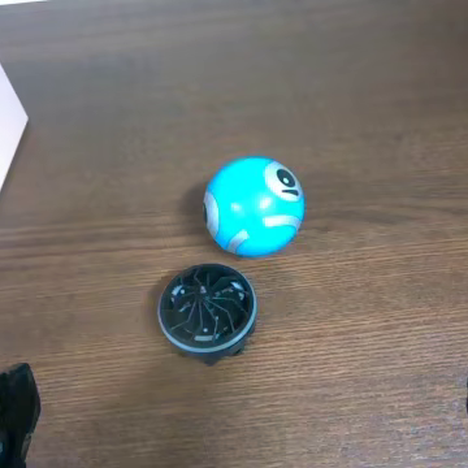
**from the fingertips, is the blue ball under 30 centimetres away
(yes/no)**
Yes.

